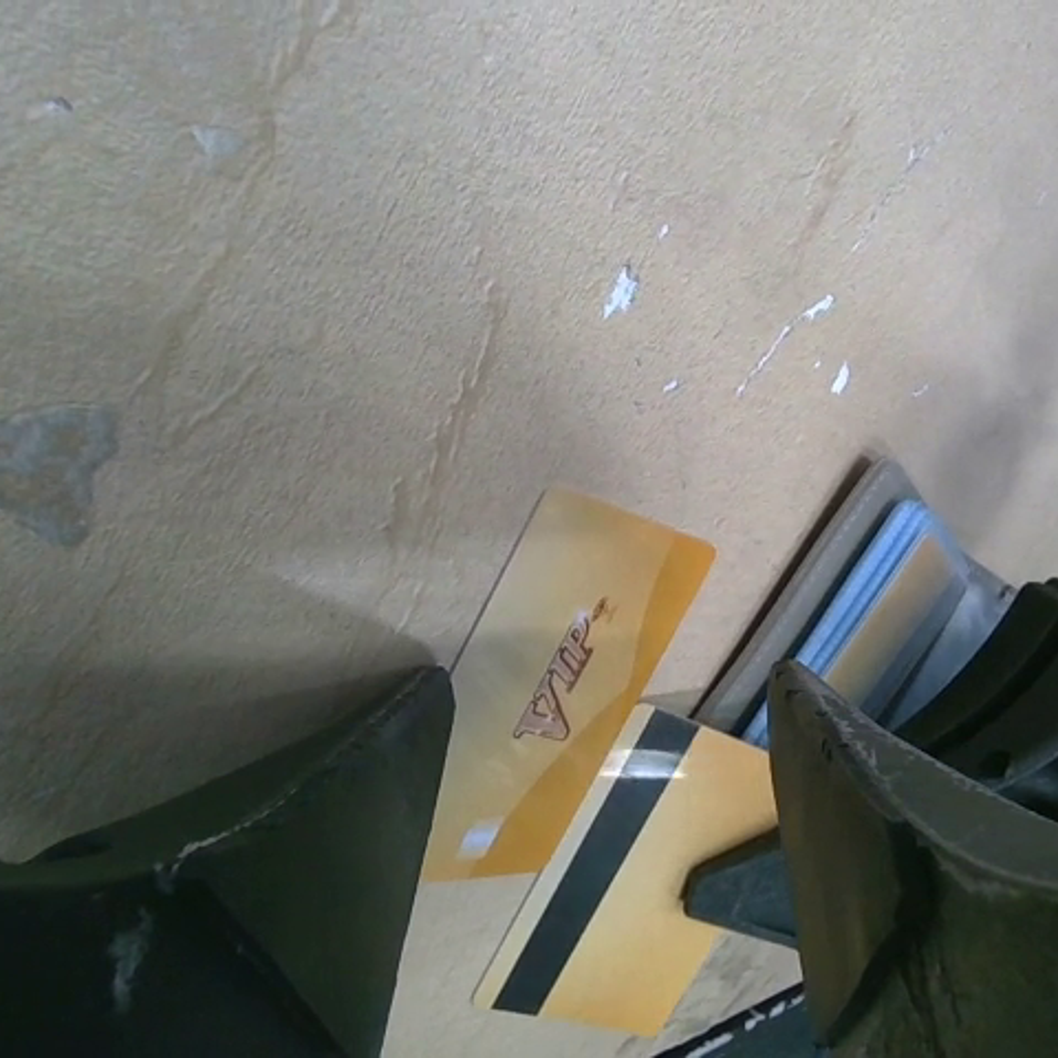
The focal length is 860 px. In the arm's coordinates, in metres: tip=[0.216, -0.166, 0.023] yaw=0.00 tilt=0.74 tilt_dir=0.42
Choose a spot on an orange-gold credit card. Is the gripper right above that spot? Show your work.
Orange-gold credit card: pixel (602, 948)
Where the gripper would land: (537, 624)
Error right in the image ≈ 0.011 m
Error up in the image ≈ -0.110 m
Image right, in the arm's axes = (cos(yaw), sin(yaw)) = (cos(0.00), sin(0.00)) = (1.000, 0.000)
Image up, in the arm's axes = (-sin(yaw), cos(yaw)) = (0.000, 1.000)
Move = error right * image right + error up * image up = 0.011 * (1.000, 0.000) + (-0.110) * (0.000, 1.000) = (0.011, -0.110) m
Target = tip + move = (0.216, -0.166) + (0.011, -0.110) = (0.227, -0.276) m
Distance to move = sqrt(0.011^2 + (-0.110)^2) = 0.111 m
Lined up (within 0.02 m)? 0.111 >= 0.02, so no
